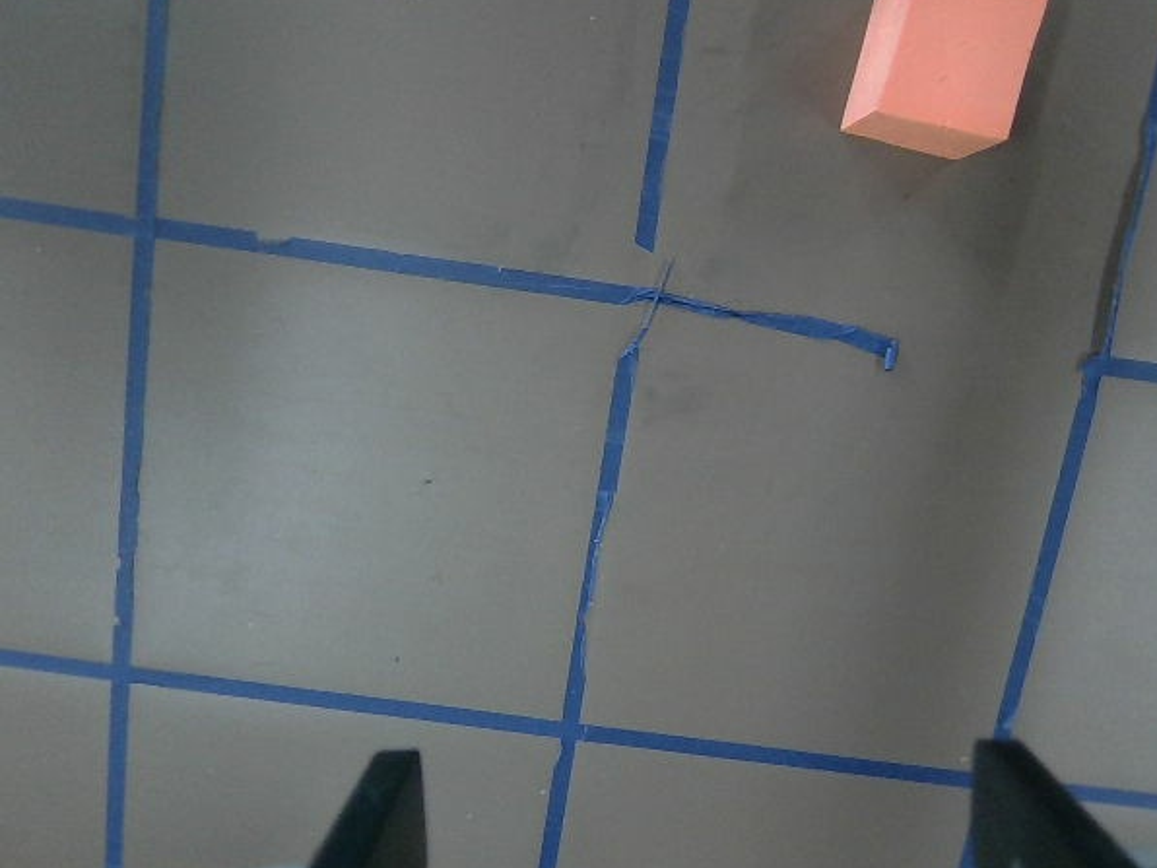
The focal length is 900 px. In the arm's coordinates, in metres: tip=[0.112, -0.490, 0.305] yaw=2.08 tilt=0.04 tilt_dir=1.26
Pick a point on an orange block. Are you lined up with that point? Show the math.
Orange block: at (952, 35)
Going straight down, the gripper lands at: (637, 474)
Gap right in the image ≈ 0.133 m
Gap up in the image ≈ 0.194 m
Image right, in the arm's axes = (cos(yaw), sin(yaw)) = (cos(2.08), sin(2.08)) = (-0.487, 0.873)
Image up, in the arm's axes = (-sin(yaw), cos(yaw)) = (-0.873, -0.487)
Move = gap right × image right + gap up × image up = 0.133 × (-0.487, 0.873) + 0.194 × (-0.873, -0.487) = (-0.234, 0.022) m
New position = tip + move = (0.112, -0.490) + (-0.234, 0.022) = (-0.122, -0.468) m
Distance to move = √((-0.234)² + 0.022²) = 0.235 m
Lined up (within 0.02 m)? 0.235 ≥ 0.02, so no
